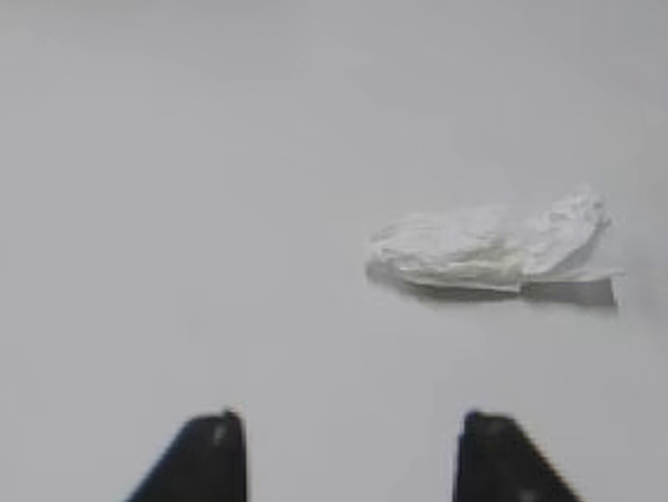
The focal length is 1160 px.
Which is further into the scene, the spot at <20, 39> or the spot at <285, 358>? The spot at <20, 39>
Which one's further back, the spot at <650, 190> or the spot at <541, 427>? The spot at <650, 190>
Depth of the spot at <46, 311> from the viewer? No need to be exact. ~441mm
